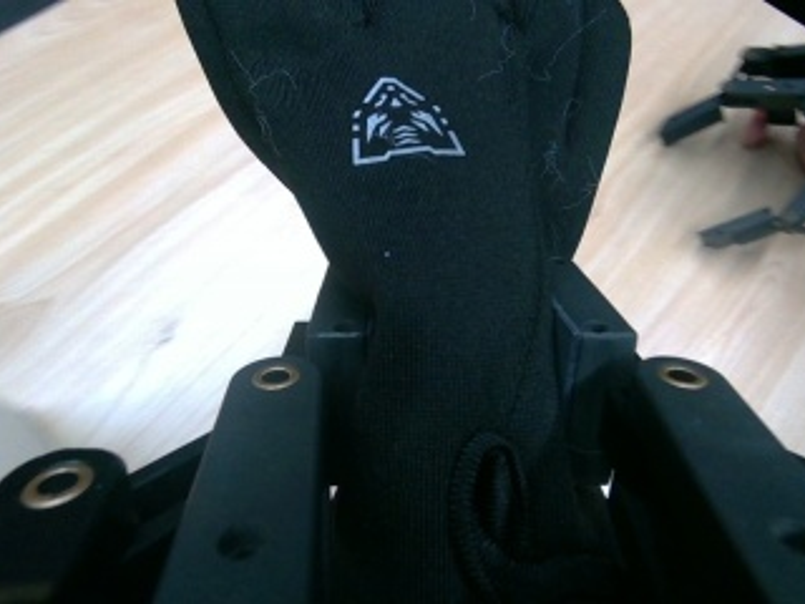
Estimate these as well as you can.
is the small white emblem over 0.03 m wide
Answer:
No.
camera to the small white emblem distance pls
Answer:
Estimated at 0.091 m.
